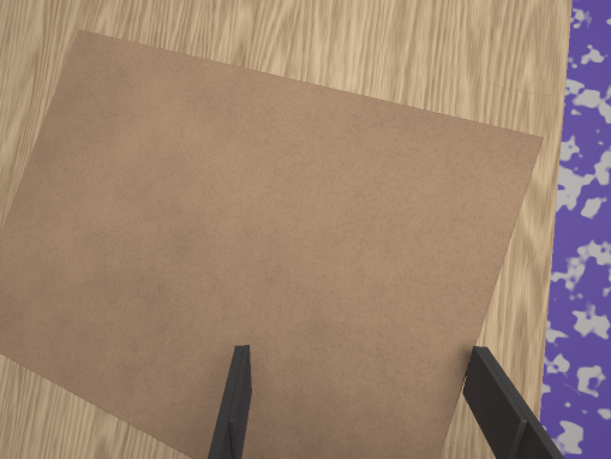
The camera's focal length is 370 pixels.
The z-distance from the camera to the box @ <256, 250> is 15.8 centimeters.
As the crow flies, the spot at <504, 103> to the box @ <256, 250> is 12.6 centimeters.
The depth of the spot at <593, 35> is 15.9 centimeters.
